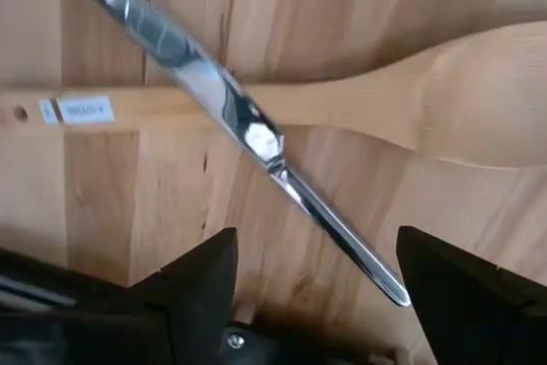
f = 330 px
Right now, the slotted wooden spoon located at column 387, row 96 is 75 mm from the gripper tips.
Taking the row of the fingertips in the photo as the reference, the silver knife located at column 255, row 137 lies above it.
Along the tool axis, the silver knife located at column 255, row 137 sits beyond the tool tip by 64 mm.
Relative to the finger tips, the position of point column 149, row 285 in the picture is lower.
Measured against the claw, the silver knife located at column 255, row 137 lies left.
